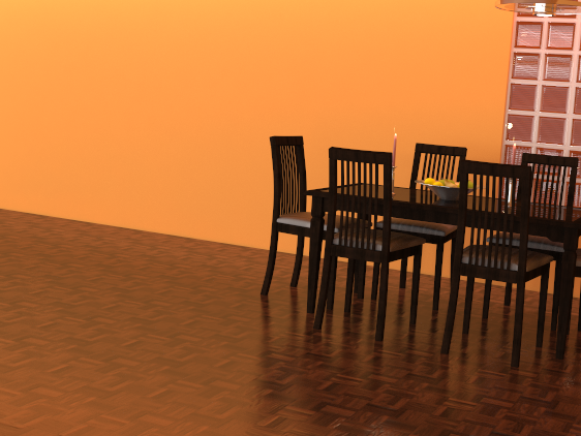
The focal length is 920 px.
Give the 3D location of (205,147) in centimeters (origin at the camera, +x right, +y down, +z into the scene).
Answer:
(-57, -47, 611)

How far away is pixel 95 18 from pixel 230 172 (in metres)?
1.52

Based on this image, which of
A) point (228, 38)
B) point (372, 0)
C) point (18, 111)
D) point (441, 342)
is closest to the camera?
point (441, 342)

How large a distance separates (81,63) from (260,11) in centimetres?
147

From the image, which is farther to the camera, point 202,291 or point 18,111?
point 18,111

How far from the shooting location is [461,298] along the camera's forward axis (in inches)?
193

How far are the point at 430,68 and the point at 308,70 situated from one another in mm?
795

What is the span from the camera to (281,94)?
5829 millimetres

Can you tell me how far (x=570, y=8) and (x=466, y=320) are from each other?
1448 mm

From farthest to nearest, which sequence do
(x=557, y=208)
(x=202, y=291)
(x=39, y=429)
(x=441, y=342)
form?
1. (x=202, y=291)
2. (x=557, y=208)
3. (x=441, y=342)
4. (x=39, y=429)

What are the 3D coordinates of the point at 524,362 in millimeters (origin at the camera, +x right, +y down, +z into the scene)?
(949, 583, 3742)

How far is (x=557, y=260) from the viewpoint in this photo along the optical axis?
4279 mm

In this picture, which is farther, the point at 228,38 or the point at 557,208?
the point at 228,38

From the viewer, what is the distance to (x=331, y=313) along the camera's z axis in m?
4.34

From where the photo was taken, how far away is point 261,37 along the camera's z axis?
5.86 m

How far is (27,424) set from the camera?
2.70 meters

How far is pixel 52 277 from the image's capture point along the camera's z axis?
4689 millimetres

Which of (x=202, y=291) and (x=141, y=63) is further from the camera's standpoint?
(x=141, y=63)

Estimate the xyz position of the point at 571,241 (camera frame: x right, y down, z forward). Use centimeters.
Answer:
(115, 9, 375)

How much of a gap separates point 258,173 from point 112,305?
1978 mm

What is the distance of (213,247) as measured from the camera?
19.4ft

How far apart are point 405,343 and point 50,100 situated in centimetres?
381

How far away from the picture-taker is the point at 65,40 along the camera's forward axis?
6.55 metres
